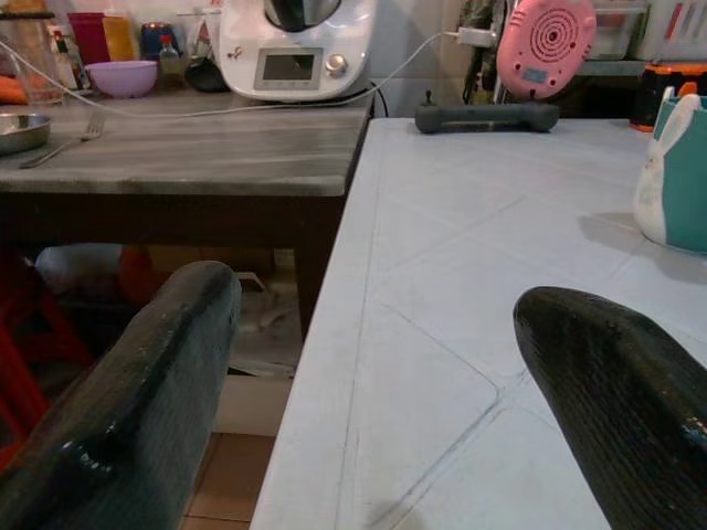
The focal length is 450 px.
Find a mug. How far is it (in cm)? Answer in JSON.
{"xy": [671, 195], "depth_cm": 29.6}
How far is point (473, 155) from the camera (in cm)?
55.3
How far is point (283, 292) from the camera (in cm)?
107.6
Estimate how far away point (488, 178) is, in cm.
47.1
